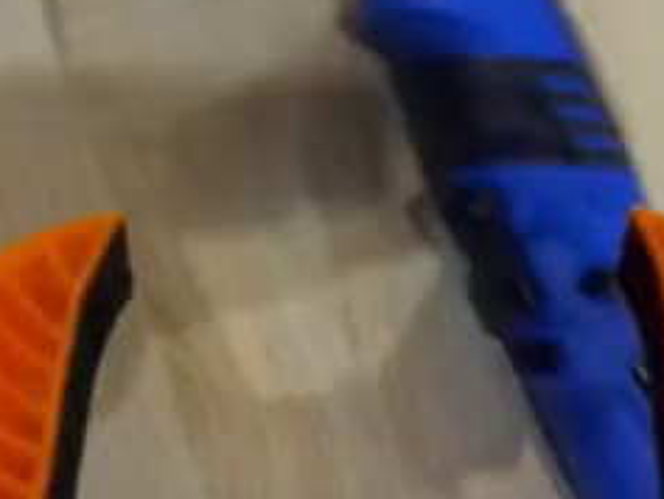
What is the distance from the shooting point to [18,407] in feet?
0.538

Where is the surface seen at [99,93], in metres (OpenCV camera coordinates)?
(-0.052, -0.035, 0.230)

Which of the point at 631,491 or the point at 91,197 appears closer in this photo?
the point at 91,197

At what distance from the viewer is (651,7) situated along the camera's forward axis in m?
0.286

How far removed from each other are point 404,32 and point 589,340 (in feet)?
0.281

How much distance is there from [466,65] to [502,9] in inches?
0.57

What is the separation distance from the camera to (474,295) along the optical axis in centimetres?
25.8

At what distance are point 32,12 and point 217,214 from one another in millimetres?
62

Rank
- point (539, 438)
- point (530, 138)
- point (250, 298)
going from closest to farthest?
point (530, 138) → point (250, 298) → point (539, 438)

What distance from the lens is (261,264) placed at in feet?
0.832

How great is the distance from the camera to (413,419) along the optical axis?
0.279m

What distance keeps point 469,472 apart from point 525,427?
0.069 feet

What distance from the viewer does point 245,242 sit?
0.251 meters

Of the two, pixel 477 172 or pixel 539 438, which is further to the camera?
pixel 539 438

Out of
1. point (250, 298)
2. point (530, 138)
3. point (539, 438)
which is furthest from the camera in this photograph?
point (539, 438)

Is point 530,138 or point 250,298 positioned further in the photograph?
point 250,298

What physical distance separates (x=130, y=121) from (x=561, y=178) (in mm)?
100

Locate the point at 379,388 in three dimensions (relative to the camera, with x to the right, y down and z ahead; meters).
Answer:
(0.013, 0.037, 0.273)

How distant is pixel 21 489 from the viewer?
15.0 cm

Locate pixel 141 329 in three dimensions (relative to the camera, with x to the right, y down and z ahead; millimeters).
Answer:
(-45, 19, 244)

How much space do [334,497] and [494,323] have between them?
0.064 meters

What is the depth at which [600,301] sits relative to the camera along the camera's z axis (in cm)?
24.3

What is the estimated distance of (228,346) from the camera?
0.832ft
